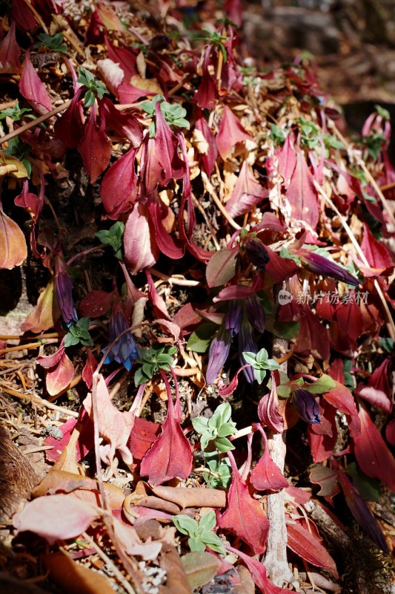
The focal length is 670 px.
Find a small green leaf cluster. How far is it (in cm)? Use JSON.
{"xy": [200, 532], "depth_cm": 31.8}
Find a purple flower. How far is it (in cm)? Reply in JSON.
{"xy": [123, 342], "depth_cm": 35.7}
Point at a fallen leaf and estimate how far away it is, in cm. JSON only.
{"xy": [55, 517], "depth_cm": 28.8}
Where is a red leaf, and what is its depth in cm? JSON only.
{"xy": [244, 514], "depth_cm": 33.0}
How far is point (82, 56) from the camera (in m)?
0.40
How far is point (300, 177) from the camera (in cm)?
40.8
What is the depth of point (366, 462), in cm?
38.3
